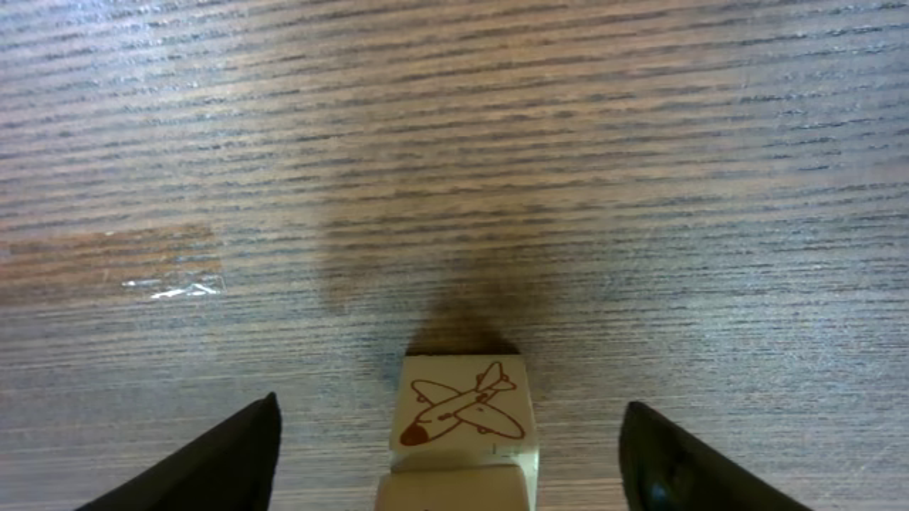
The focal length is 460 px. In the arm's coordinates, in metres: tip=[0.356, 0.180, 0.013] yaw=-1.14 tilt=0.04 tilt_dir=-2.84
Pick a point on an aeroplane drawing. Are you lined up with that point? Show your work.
Aeroplane drawing: at (459, 406)
Going straight down, the gripper lands at: (449, 423)
Gap right in the image ≈ 0.002 m
Gap up in the image ≈ 0.000 m
Image right, in the arm's axes = (cos(yaw), sin(yaw)) = (cos(-1.14), sin(-1.14)) = (0.418, -0.909)
Image up, in the arm's axes = (-sin(yaw), cos(yaw)) = (0.909, 0.418)
Move = gap right * image right + gap up * image up = 0.002 * (0.418, -0.909) + 0.000 * (0.909, 0.418) = (0.001, -0.002) m
Goal = tip + move = (0.356, 0.180) + (0.001, -0.002) = (0.357, 0.178) m
Length of the move = sqrt(0.001^2 + (-0.002)^2) = 0.002 m
Lined up (within 0.02 m)? 0.002 < 0.02, so yes
